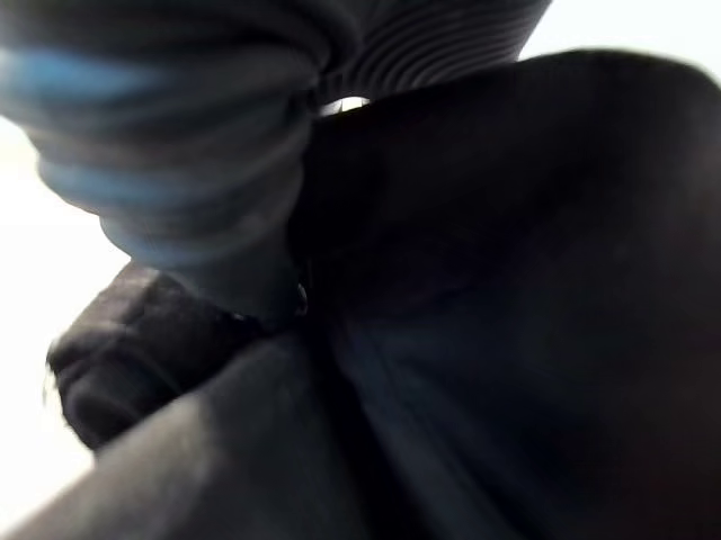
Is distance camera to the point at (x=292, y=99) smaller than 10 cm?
yep
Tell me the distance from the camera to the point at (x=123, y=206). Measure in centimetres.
Close to 7.0 cm.
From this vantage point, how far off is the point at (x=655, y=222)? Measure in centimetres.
Close to 8.6 cm.
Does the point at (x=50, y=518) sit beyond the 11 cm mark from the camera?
nope
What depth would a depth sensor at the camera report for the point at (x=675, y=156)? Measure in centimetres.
Approximately 9.2 cm.
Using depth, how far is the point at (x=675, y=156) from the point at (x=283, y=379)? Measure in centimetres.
That's roughly 11.6 cm.
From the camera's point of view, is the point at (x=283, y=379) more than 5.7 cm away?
yep
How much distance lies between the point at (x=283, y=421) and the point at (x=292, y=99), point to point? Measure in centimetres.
Best guess: 6.7 cm.
